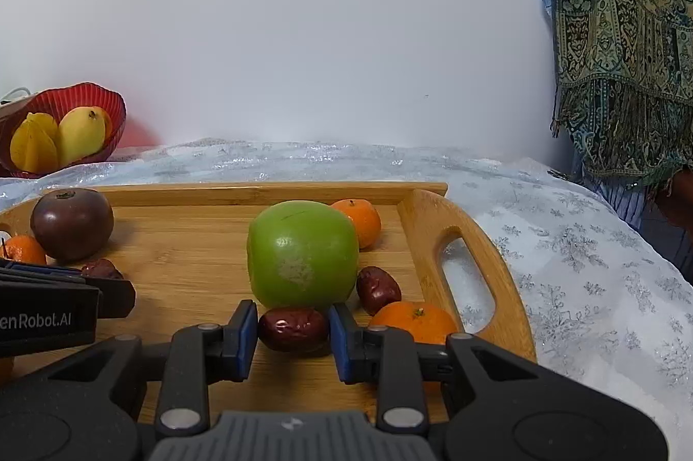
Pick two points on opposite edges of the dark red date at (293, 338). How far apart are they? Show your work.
Physical span ≈ 1.9 cm
Opposite edges: (293, 355), (294, 308)
Span in pixels = √((294 − 293)² + (355 − 308)²) = 47 px
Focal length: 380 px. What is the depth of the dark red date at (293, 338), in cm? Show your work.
Distance = focal length × physical span / span in pixels = 380 × 1.9 / 47 = 15.4 cm
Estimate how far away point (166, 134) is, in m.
0.639
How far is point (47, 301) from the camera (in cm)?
10.6
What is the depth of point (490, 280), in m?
0.166
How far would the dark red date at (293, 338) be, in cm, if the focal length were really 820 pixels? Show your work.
Distance = focal length × physical span / span in pixels = 820 × 1.9 / 47 = 33.1 cm
